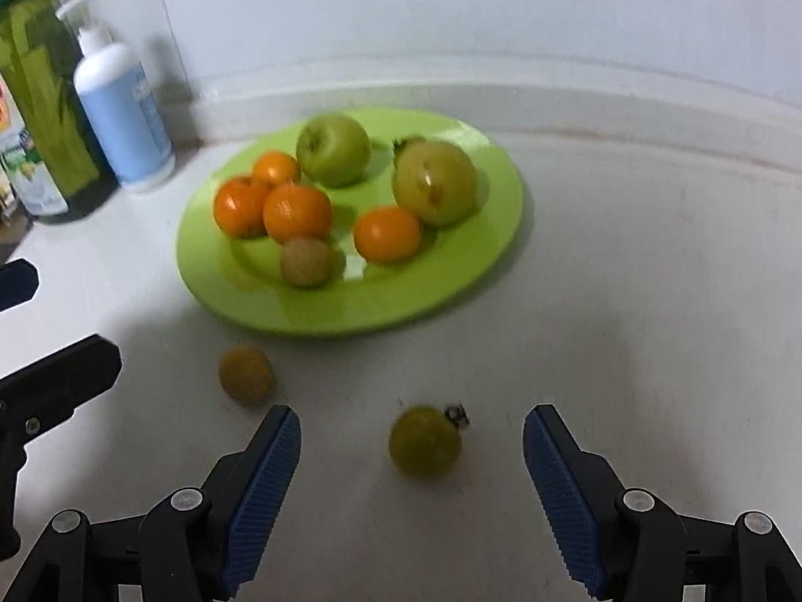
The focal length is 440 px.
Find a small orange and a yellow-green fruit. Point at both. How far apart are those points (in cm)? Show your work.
Small orange: pixel (387, 234), depth ≈ 22.5 cm
Yellow-green fruit: pixel (423, 439), depth ≈ 15.7 cm
Offset across the image ≈ 8.5 cm
Depth offset = 22.5 - 15.7 = 6.8 cm
Total distance = √(offset across the image² + depth offset²) = √(8.5² + 6.8²) = 10.9 cm
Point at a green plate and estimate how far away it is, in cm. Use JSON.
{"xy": [235, 276], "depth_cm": 23.7}
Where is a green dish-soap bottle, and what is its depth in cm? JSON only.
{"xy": [60, 140], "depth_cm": 27.1}
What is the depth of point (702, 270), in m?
0.230
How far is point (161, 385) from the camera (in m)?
0.206
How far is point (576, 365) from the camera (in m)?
0.198
